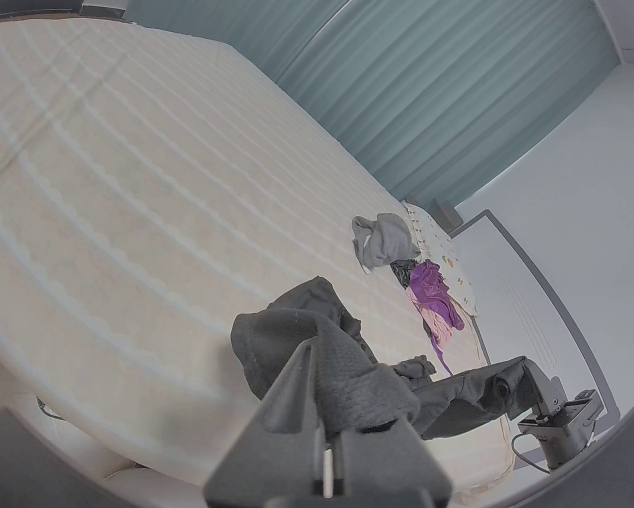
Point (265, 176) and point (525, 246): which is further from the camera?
point (525, 246)
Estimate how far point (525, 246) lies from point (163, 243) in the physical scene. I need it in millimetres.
I get 1585 mm.
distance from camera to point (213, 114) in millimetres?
Close to 496 mm.
